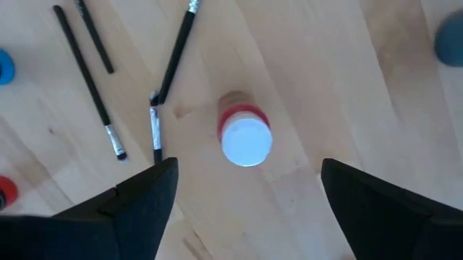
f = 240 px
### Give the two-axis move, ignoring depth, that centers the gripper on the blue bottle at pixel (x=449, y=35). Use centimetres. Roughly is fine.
I'd say 17 centimetres to the right and 6 centimetres up.

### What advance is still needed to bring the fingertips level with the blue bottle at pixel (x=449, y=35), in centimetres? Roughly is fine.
Around 12 centimetres forward.

